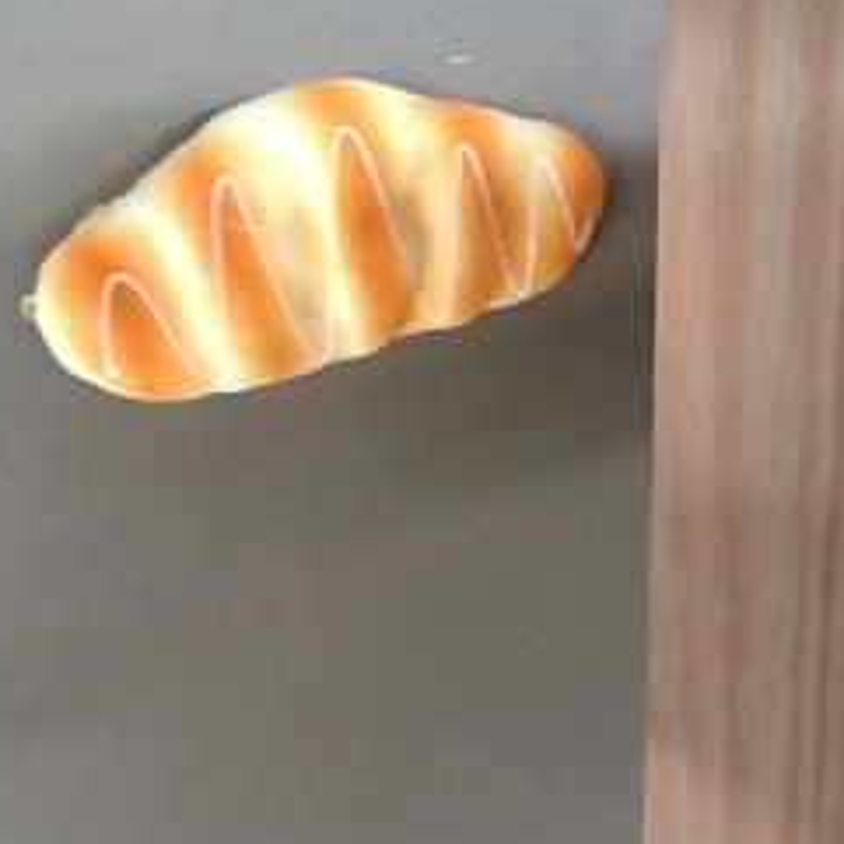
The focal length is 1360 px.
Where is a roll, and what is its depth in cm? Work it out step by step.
Position in the image: (316, 239)
Edge pixels: (30, 320), (578, 138)
Size in pixels = √((578 - 30)² + (320 - 138)²) = 577 px
Real size ≈ 13.5 cm
Depth = focal length × real size / size in pixels = 1360 × 13.5 / 577 = 31.8 cm
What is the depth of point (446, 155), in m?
0.307
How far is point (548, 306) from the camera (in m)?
0.363
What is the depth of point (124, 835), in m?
0.379
